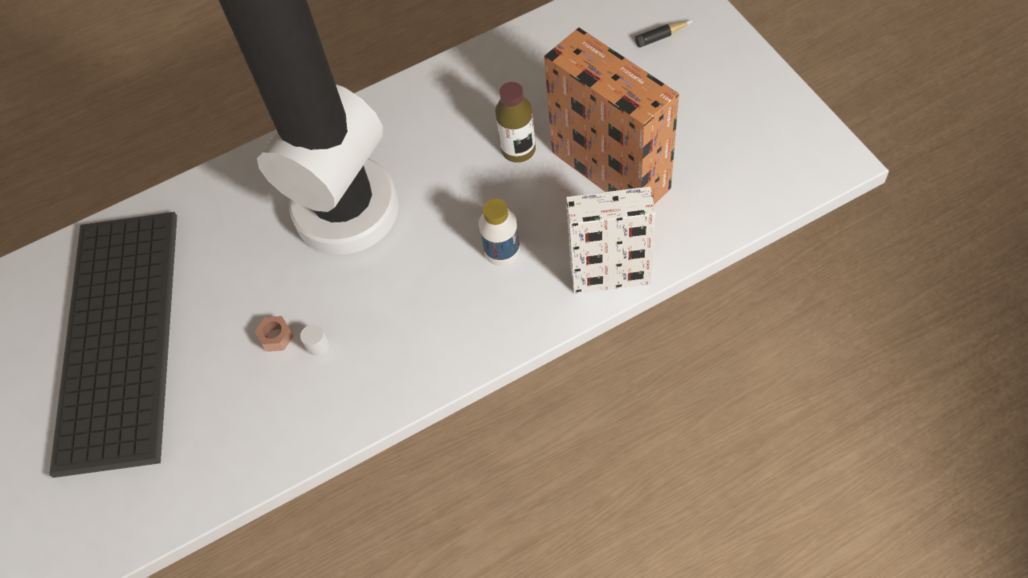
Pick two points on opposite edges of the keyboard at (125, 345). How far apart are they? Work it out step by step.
True size ≈ 13.3 cm
Opposite edges: (66, 341), (168, 348)
Size in the image = sqrt((168 - 66)^2 + (348 - 341)^2) = 102 px
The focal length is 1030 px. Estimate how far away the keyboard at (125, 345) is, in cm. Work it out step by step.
Distance from the camera = focal length * true size / size in the image = 1030 * 13.3 / 102 = 134.3 cm
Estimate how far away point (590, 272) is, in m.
1.25
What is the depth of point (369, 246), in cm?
134.5
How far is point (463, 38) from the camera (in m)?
2.45
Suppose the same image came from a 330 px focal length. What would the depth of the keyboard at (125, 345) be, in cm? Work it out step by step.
Distance from the camera = focal length * true size / size in the image = 330 * 13.3 / 102 = 43.0 cm
